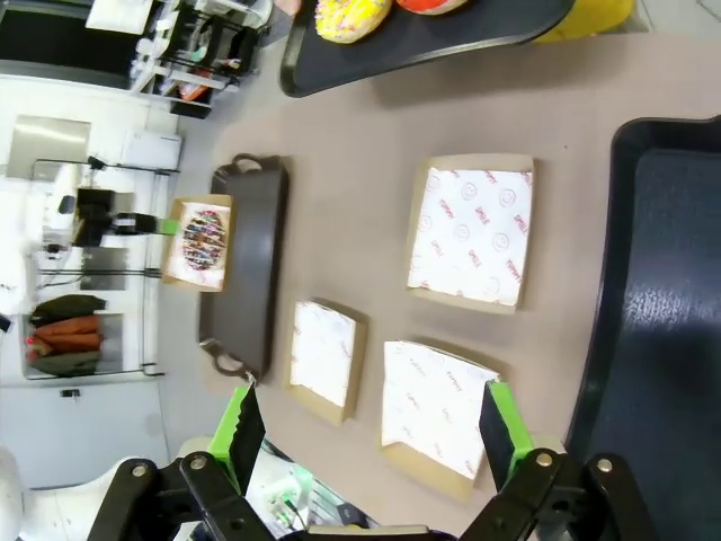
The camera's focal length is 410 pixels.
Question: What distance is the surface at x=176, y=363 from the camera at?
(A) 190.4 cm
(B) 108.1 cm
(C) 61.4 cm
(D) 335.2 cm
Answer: (D) 335.2 cm

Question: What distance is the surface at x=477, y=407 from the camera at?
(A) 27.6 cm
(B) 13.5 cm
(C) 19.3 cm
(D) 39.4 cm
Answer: (D) 39.4 cm

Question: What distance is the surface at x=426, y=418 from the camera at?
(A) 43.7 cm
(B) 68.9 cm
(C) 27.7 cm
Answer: (A) 43.7 cm

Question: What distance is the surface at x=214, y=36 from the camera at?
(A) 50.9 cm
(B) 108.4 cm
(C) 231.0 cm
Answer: (C) 231.0 cm

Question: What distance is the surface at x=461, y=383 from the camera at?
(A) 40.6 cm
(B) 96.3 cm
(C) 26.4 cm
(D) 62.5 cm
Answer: (A) 40.6 cm

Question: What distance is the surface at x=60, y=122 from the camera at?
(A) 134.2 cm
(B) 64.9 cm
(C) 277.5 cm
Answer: (C) 277.5 cm

